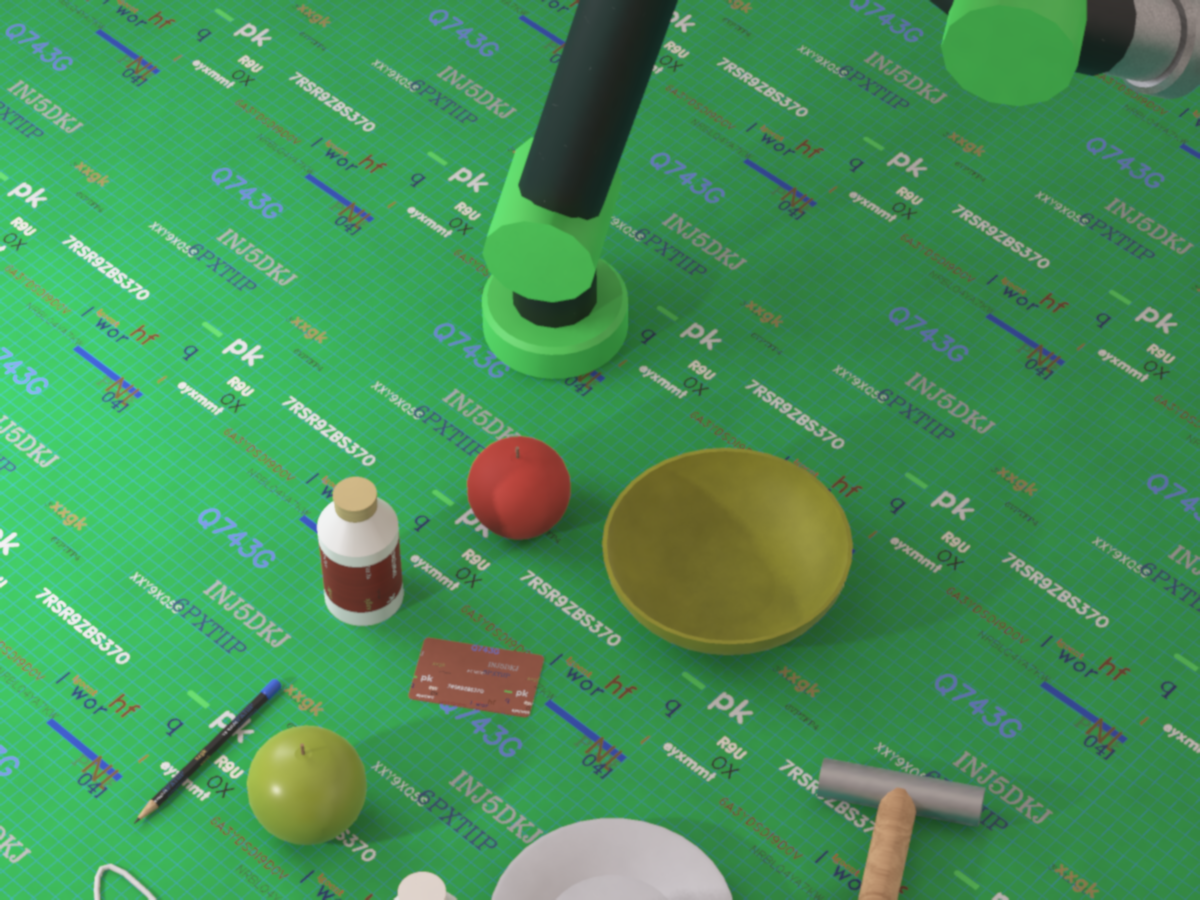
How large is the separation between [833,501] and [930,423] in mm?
149

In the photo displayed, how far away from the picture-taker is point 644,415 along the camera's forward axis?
8.701 ft

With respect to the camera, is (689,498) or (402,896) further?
(689,498)

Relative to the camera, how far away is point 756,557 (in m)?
2.56

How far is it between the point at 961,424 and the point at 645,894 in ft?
1.55

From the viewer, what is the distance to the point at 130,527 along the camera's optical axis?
8.489 feet

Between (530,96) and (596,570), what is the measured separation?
48.3 centimetres

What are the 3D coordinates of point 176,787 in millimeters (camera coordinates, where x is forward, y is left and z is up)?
(2435, 288, -229)

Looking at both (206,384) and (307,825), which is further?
(206,384)

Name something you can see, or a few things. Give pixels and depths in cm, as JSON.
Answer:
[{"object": "pencil", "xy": [211, 747], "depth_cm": 245.3}, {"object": "card", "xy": [476, 677], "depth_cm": 249.9}]

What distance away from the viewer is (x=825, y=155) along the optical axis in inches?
111.14

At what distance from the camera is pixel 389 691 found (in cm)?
249.2

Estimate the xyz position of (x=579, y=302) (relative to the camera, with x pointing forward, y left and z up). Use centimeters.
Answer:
(264.9, 1.5, 10.9)

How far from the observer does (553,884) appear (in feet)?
7.81

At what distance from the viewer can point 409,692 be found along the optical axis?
2491mm

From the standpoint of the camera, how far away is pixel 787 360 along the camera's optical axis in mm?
2686

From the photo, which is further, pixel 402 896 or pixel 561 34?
pixel 561 34

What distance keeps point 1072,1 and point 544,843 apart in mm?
659
